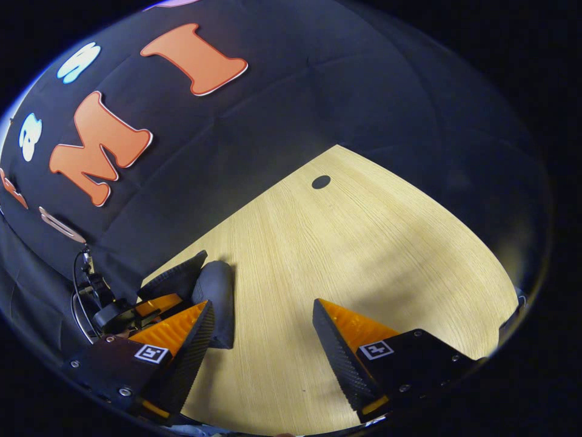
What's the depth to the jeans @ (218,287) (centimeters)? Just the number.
36.5

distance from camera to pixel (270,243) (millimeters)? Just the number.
448

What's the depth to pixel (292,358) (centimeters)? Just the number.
23.0

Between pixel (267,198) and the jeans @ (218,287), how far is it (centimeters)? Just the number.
33.5

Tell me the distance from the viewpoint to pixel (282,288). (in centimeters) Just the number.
34.3

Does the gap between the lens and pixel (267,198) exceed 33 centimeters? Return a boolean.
true

